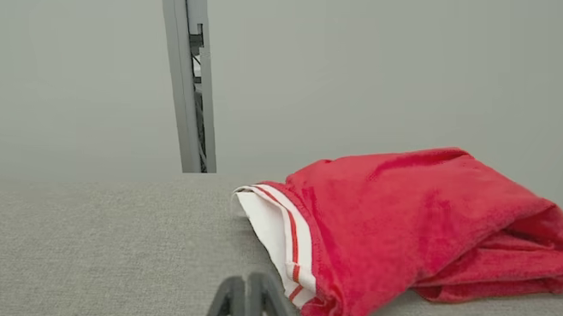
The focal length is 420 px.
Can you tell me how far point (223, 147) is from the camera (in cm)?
62.9

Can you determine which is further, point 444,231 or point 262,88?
point 262,88

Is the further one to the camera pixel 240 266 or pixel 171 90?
pixel 171 90

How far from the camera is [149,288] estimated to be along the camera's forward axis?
264mm

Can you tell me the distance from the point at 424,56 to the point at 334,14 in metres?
0.143

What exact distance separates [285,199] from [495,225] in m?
0.130

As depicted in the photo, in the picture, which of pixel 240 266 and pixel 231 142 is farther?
pixel 231 142

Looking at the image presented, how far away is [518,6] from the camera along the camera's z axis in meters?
0.615

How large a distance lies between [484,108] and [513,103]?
44mm

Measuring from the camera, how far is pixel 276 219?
0.895ft

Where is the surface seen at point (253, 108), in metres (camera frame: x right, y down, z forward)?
(-0.041, -0.069, 0.614)

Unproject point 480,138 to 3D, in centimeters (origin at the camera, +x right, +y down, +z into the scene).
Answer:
(30.4, -2.7, 68.2)

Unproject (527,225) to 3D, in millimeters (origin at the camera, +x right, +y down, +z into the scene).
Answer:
(161, 45, 286)

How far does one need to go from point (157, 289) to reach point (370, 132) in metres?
0.459

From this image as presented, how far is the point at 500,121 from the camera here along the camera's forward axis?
675mm

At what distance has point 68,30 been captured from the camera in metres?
0.547

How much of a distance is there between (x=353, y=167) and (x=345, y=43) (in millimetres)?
331

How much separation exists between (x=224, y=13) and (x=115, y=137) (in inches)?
9.15

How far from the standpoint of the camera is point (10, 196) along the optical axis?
36.5 centimetres

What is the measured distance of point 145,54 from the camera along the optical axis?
57.0 centimetres

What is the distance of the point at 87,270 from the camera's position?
0.276m
